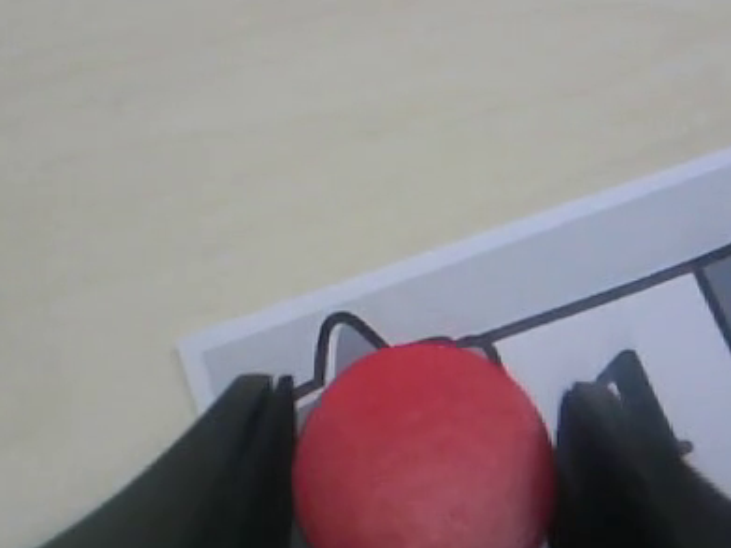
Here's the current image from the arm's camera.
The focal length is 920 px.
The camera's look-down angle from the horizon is 69°.
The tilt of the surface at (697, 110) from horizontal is 0°.
